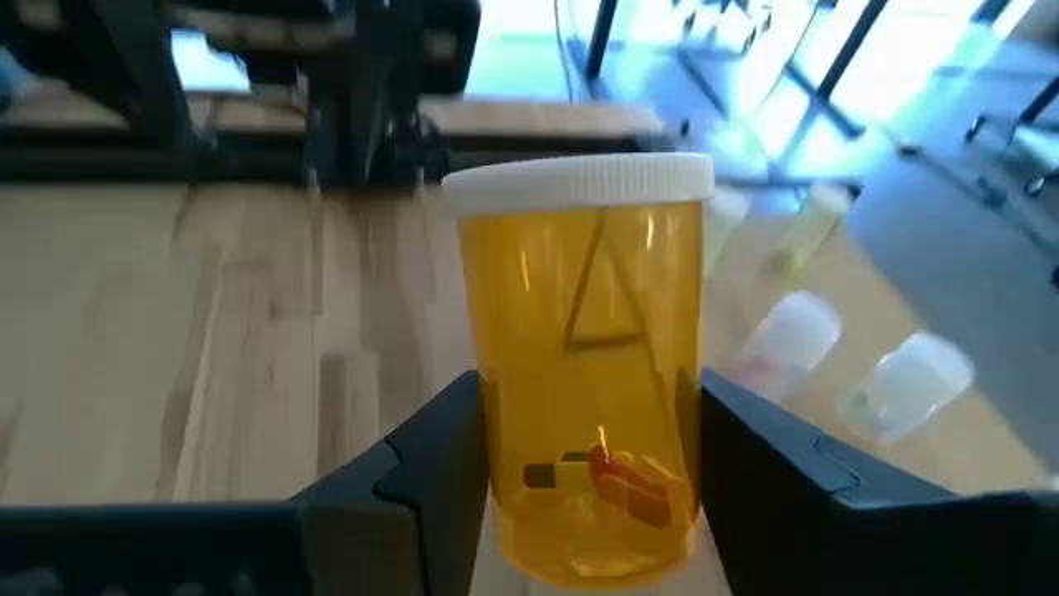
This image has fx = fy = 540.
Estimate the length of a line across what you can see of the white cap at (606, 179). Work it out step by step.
True size ≈ 4.4 cm
Endpoints: (442, 192), (713, 172)
Size in pixels = √((713 - 442)² + (192 - 172)²) = 272 px
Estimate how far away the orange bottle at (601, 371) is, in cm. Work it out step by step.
True size ≈ 3.8 cm
Endpoints: (478, 376), (698, 368)
Size in pixels = √((698 - 478)² + (376 - 368)²) = 220 px
Distance = focal length · true size / size in pixels = 540 · 3.8 / 220 = 9.3 cm
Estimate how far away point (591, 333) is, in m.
0.085
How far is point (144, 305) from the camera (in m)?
0.433
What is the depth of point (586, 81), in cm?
268.7
